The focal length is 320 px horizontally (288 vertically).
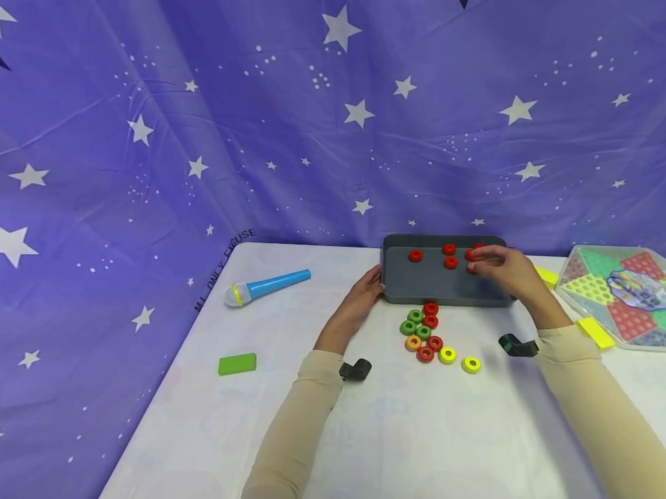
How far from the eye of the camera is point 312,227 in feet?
2.488

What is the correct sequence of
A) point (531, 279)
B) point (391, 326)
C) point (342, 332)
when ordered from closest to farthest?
1. point (531, 279)
2. point (342, 332)
3. point (391, 326)

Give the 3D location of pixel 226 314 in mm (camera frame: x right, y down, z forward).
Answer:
(-212, 145, 658)

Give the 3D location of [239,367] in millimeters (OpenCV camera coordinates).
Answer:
(-162, 228, 569)

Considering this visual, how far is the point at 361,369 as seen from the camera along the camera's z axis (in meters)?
0.506

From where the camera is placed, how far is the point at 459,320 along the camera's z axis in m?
0.586

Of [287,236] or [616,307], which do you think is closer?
[616,307]

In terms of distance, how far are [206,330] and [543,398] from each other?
1.987 ft

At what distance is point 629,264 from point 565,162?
323 mm

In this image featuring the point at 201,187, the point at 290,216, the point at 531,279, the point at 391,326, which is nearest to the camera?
the point at 531,279

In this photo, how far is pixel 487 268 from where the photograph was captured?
512mm

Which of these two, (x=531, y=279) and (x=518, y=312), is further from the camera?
(x=518, y=312)

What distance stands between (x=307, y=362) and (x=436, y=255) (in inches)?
15.25

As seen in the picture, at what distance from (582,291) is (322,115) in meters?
0.608

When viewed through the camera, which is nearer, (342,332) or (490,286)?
(342,332)

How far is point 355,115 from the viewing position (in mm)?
499

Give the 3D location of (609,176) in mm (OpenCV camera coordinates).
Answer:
(468, -137, 498)

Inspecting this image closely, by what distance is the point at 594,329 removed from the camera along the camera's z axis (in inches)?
20.22

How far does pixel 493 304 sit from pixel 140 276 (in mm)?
626

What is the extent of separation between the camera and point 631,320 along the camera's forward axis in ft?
1.732

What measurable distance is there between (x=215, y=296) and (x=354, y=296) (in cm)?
30.7

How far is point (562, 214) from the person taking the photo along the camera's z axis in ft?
1.950

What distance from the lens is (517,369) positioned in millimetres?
513
